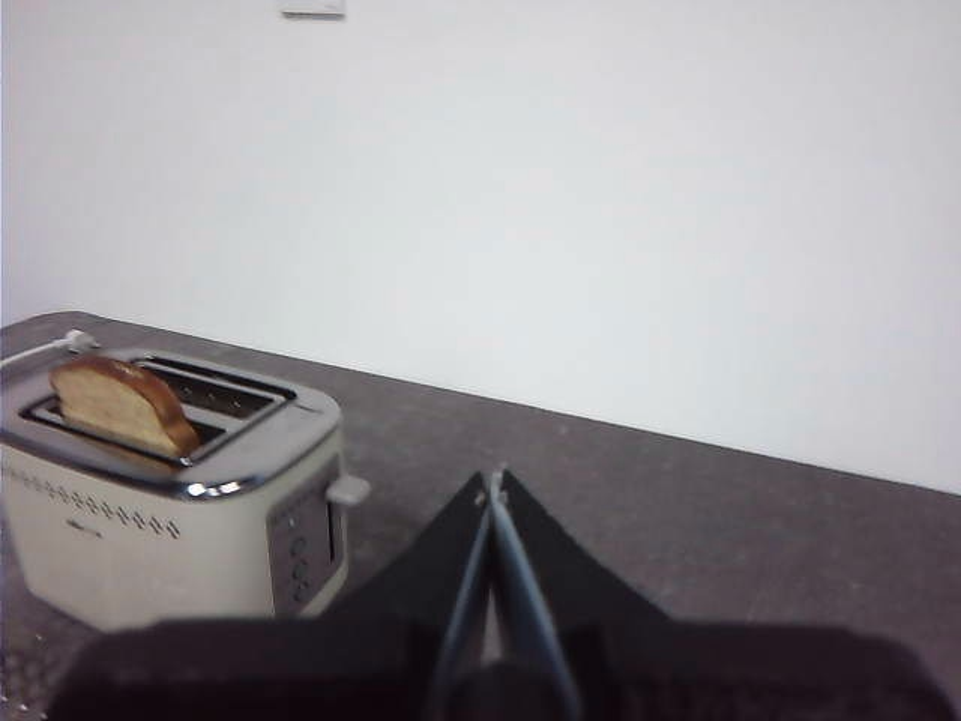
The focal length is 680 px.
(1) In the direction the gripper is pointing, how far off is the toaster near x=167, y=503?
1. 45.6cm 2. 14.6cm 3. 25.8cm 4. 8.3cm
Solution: 3.
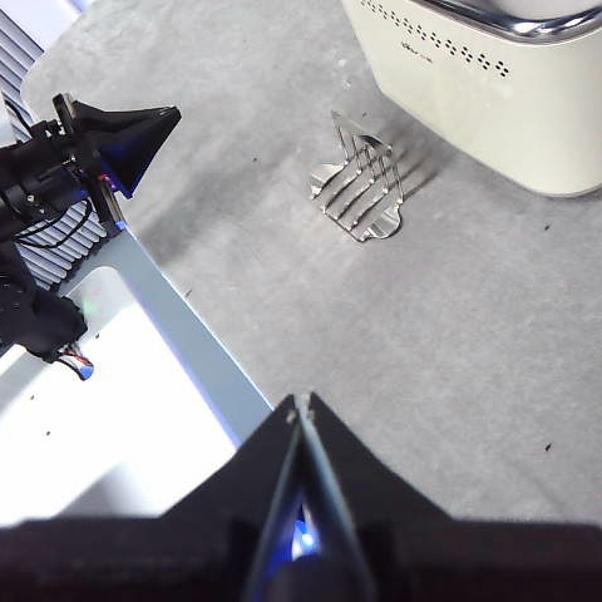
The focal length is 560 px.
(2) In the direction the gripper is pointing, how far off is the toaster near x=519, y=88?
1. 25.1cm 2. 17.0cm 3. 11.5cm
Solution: 1.
